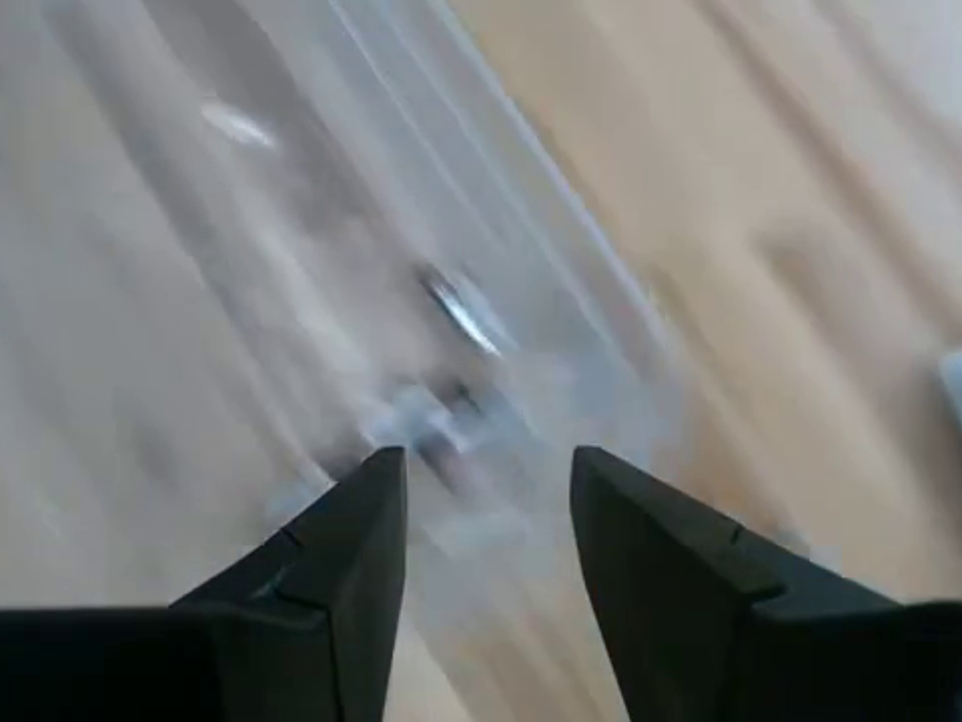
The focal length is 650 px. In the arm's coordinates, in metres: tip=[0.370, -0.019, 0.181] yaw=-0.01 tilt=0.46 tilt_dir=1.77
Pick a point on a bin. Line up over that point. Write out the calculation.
Bin: pixel (484, 492)
Where the gripper would land: (502, 441)
Gap right in the picture ≈ -0.009 m
Gap up in the picture ≈ -0.023 m
Picture right, in the arm's axes = (cos(yaw), sin(yaw)) = (cos(-0.01), sin(-0.01)) = (1.000, -0.010)
Picture up, in the arm's axes = (-sin(yaw), cos(yaw)) = (0.010, 1.000)
Move = gap right · picture right + gap up · picture up = -0.009 · (1.000, -0.010) + (-0.023) · (0.010, 1.000) = (-0.009, -0.023) m
New position = tip + move = (0.370, -0.019) + (-0.009, -0.023) = (0.361, -0.042) m
Length of the move = √((-0.009)² + (-0.023)²) = 0.025 m
Already lined up (within 0.02 m)? 0.025 ≥ 0.02, so no
